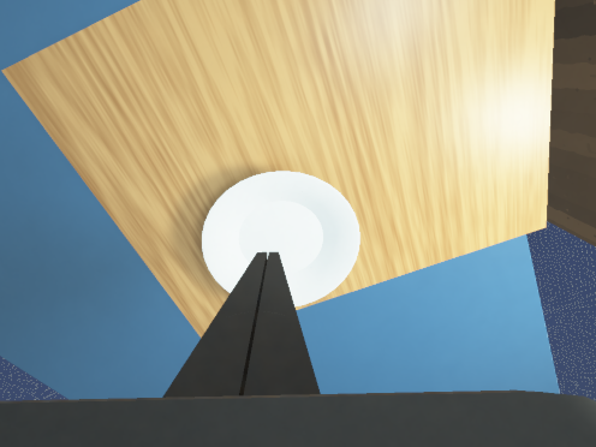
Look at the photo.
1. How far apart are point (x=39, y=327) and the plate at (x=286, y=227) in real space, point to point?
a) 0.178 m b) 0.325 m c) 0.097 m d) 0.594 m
b
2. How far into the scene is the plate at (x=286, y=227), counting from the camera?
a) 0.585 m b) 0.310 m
b
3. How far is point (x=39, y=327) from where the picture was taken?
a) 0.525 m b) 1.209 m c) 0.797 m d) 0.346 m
d
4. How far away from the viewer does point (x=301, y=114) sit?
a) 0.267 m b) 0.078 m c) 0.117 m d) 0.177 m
a
